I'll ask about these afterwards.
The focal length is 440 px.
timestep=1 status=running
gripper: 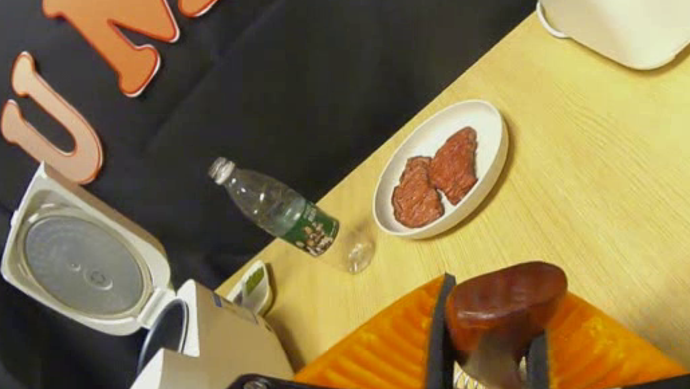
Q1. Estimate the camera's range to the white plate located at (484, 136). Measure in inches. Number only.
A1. 18.3

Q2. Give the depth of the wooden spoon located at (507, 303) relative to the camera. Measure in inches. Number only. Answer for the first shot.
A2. 4.2

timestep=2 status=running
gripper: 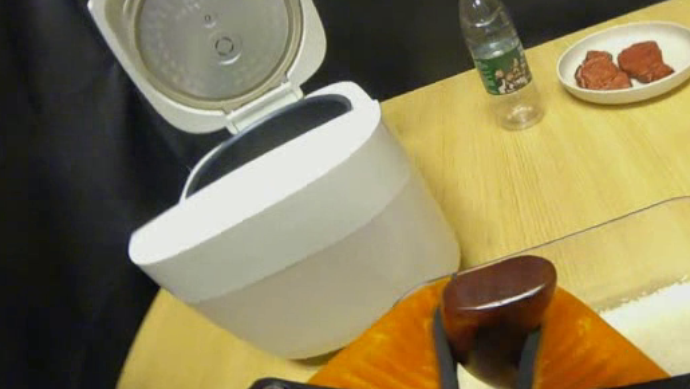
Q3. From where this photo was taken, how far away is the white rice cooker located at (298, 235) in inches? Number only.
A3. 10.9

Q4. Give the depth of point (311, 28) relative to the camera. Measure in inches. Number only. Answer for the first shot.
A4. 25.6

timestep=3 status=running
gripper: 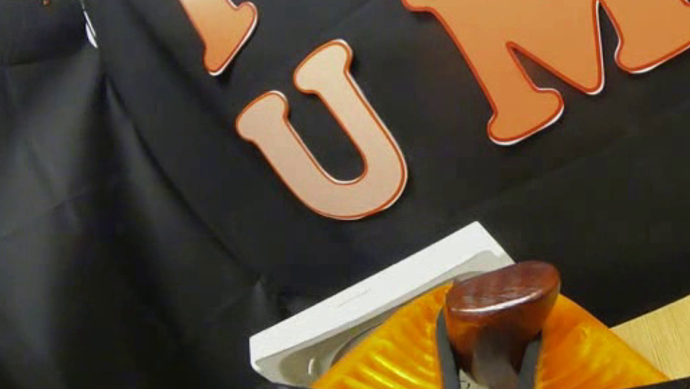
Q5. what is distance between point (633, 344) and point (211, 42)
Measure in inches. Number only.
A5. 36.6

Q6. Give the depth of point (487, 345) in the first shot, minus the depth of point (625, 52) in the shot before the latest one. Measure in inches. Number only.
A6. -13.9

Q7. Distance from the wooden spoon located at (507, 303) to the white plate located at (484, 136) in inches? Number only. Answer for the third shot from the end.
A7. 15.4

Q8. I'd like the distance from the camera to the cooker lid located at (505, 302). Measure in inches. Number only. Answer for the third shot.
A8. 4.1

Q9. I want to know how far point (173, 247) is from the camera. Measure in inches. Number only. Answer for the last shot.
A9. 38.2

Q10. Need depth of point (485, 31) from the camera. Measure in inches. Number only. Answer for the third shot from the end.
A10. 25.1

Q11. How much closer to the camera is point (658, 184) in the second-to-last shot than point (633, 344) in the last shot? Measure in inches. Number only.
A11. 8.6

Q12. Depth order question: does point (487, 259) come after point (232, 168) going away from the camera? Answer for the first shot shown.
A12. Nope.

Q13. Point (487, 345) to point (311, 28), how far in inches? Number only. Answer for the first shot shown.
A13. 25.5

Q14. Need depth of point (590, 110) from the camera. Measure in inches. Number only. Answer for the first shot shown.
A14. 13.6

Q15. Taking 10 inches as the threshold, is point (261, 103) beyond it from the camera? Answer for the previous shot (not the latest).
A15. Yep.

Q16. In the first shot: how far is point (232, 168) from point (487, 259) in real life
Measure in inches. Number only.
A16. 11.4

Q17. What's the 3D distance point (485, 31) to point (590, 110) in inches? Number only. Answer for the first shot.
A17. 14.5

